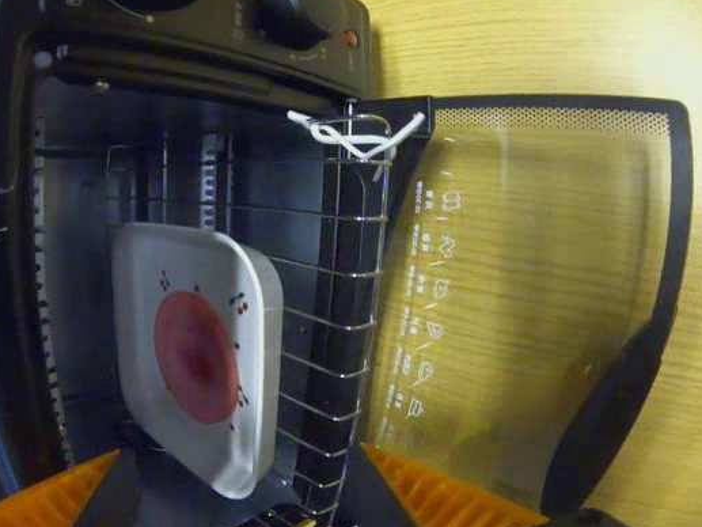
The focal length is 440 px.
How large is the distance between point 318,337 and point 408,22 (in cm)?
20.1

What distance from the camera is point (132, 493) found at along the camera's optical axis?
12.2 centimetres

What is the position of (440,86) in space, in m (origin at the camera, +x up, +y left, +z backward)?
(0.104, -0.051, -0.213)

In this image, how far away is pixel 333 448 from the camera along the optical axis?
0.693ft

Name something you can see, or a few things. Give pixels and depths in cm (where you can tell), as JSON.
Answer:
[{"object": "open toaster oven", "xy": [163, 219]}, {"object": "white plate", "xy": [204, 368], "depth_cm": 20.8}]

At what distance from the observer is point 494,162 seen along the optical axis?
0.664 feet

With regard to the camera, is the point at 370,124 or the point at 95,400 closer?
the point at 370,124

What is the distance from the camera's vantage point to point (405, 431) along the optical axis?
0.240 meters

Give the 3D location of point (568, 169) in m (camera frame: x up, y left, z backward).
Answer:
(0.048, -0.100, -0.180)

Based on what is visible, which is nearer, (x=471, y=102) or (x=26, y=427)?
(x=26, y=427)

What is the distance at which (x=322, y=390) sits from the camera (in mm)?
214

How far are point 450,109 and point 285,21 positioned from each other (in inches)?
2.98

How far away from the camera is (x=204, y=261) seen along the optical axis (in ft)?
0.643

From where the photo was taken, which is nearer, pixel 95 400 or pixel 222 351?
pixel 222 351

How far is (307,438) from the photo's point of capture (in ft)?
0.734

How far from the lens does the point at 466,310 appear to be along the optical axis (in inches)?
8.59

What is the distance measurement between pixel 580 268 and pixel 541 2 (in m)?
0.146

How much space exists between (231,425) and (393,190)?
0.484 feet
